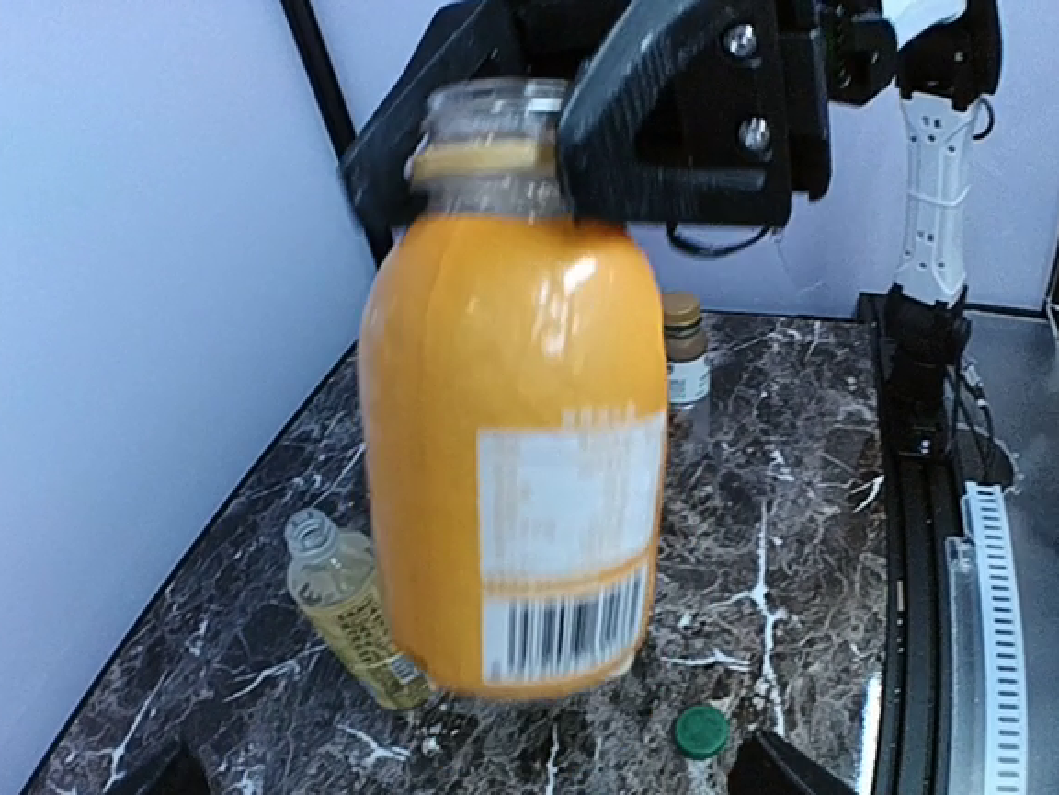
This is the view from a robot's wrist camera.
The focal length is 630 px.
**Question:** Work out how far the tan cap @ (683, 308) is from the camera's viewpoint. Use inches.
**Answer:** Around 20 inches.

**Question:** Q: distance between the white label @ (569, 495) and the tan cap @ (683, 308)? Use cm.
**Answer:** Around 44 centimetres.

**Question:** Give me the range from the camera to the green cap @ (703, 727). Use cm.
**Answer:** Around 40 centimetres.

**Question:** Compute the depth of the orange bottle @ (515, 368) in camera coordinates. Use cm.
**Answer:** Around 10 centimetres.

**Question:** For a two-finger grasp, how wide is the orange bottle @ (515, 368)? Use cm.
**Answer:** Around 6 centimetres.

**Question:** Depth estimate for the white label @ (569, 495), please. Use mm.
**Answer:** Around 109 millimetres.

